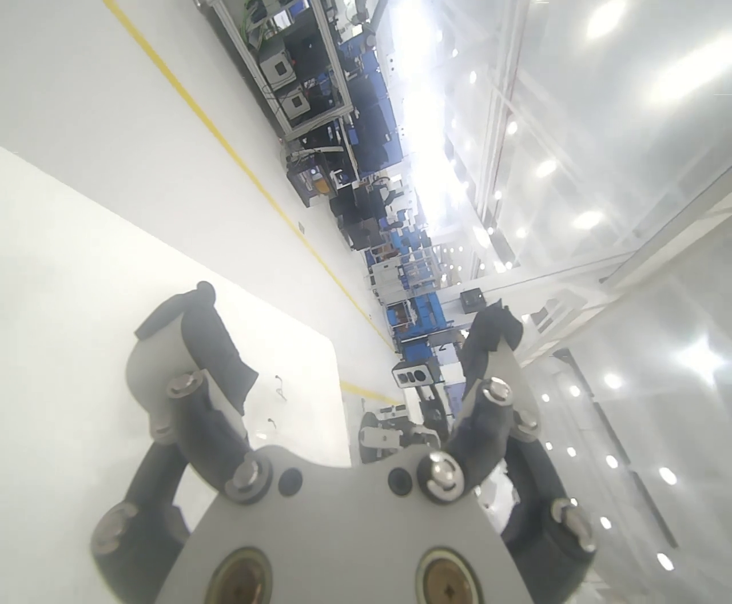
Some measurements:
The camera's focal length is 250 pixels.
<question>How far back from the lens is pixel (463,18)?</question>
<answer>About 649.8 cm</answer>
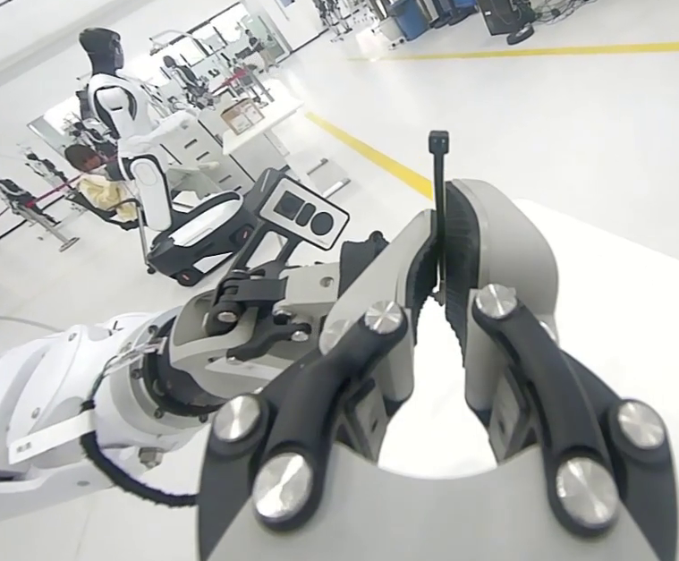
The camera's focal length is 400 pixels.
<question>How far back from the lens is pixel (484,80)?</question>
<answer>About 270.2 cm</answer>
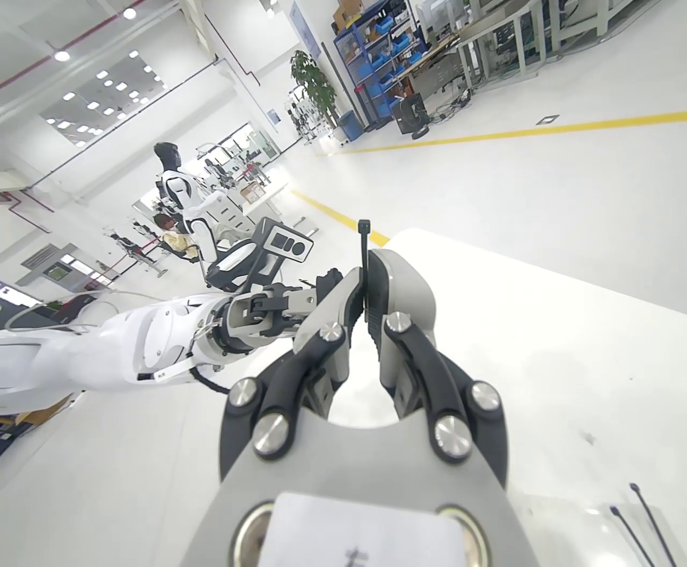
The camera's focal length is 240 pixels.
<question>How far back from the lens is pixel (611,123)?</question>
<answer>About 154.3 cm</answer>
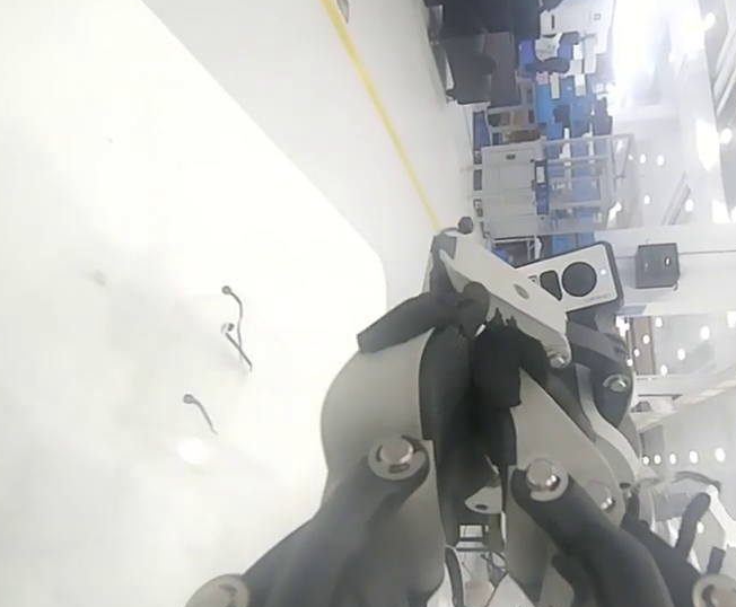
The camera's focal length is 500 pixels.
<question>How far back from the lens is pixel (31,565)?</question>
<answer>About 25.8 cm</answer>
